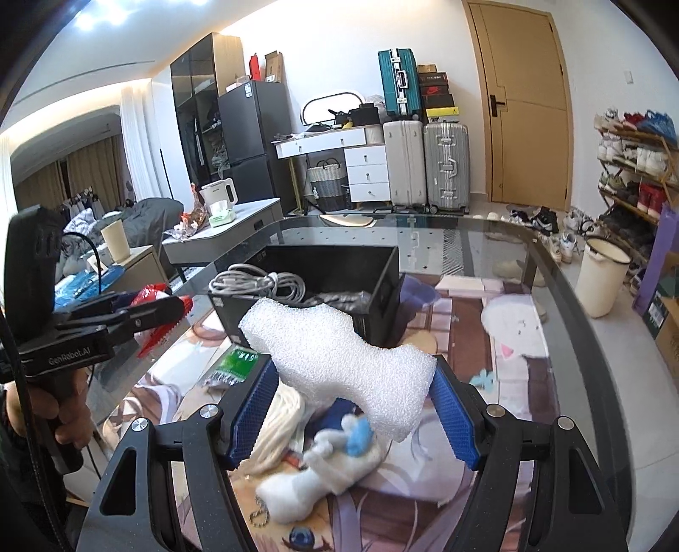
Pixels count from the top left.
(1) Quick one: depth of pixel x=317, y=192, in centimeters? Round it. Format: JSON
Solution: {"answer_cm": 229}
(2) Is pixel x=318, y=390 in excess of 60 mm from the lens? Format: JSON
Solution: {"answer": true}
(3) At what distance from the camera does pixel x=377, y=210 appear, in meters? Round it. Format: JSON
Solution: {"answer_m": 2.13}
